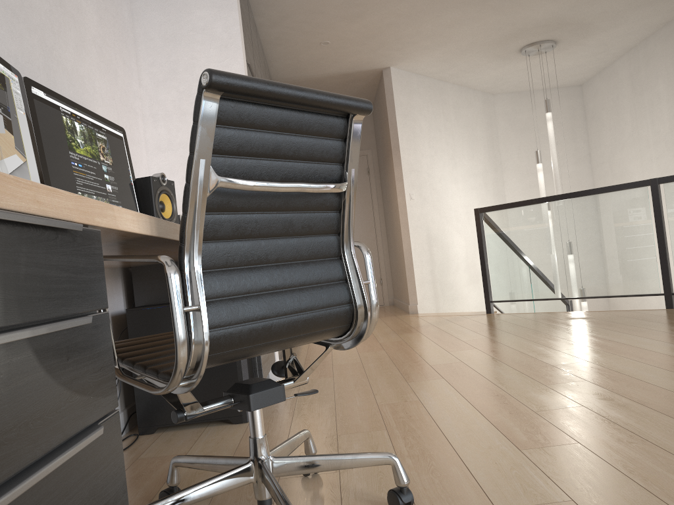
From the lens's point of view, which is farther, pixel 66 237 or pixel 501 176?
pixel 501 176

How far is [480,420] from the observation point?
208 centimetres

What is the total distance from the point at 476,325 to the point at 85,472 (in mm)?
4279

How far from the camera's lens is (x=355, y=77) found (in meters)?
6.59

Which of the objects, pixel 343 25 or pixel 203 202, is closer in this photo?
pixel 203 202

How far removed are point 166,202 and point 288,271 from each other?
146cm

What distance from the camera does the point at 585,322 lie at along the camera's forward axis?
4.22m

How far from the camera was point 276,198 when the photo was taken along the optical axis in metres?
1.28

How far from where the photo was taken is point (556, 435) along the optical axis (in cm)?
183

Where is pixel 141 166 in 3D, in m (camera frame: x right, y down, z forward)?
(-1.06, -0.47, 3.17)

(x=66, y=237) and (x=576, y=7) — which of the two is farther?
(x=576, y=7)

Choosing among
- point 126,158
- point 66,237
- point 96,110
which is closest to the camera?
point 66,237

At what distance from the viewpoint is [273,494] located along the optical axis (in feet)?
4.05

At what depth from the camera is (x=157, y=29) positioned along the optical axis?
331cm

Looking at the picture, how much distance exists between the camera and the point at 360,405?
2.51 meters

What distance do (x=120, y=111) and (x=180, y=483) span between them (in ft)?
6.27

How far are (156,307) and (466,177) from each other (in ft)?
18.0

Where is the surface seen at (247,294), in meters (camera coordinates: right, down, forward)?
(-0.19, 0.09, 1.24)

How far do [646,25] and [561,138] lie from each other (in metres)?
2.14

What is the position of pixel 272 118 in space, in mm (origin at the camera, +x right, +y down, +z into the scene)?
(-136, -283, 1225)

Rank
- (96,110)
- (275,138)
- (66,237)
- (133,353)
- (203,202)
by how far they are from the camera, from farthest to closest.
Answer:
(96,110) → (133,353) → (275,138) → (203,202) → (66,237)

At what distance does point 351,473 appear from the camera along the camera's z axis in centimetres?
170

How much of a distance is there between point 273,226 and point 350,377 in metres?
2.02
